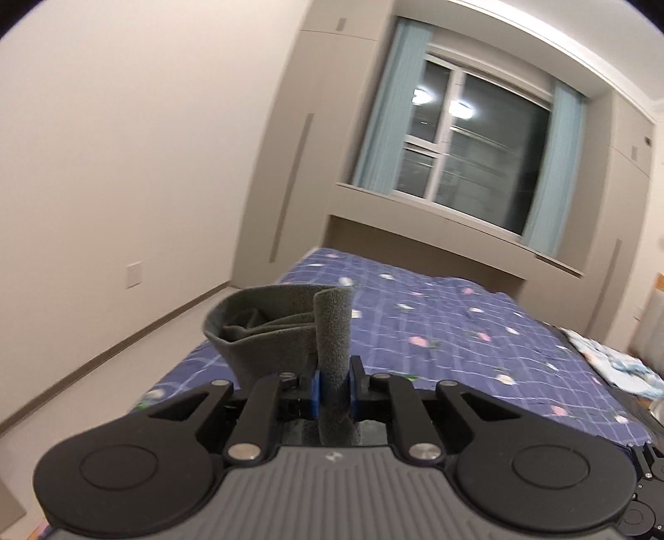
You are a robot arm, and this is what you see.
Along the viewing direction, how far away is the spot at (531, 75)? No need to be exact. Looks like 186 centimeters.
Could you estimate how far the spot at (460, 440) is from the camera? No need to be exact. Depth: 7 centimeters.
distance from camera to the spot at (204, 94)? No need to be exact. The camera is 108 centimeters from the spot at (204, 94).
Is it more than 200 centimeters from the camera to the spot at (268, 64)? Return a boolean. false
